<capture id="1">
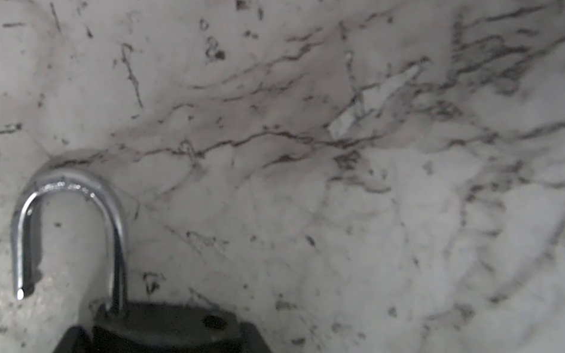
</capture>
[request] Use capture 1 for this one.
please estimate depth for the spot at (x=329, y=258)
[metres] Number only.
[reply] 0.104
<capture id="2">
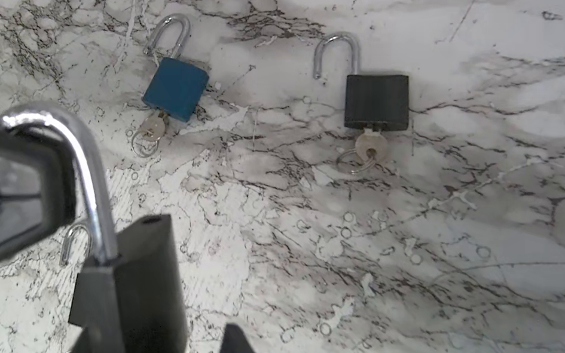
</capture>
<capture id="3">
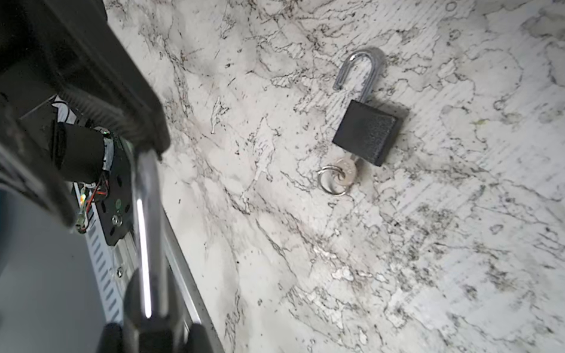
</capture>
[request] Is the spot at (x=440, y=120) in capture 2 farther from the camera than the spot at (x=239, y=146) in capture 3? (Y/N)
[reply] N
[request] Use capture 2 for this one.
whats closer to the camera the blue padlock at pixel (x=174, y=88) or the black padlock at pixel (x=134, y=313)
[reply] black padlock
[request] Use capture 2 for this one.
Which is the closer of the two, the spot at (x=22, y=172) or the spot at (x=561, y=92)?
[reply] spot at (x=22, y=172)
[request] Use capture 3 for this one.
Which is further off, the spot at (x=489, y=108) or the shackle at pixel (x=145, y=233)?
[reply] spot at (x=489, y=108)
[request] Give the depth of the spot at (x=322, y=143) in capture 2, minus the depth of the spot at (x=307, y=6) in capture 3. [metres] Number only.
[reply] -0.050
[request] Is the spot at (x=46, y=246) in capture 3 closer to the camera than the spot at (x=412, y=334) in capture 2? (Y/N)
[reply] N
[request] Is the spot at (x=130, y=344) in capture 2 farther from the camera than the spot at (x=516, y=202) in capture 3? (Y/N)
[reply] N
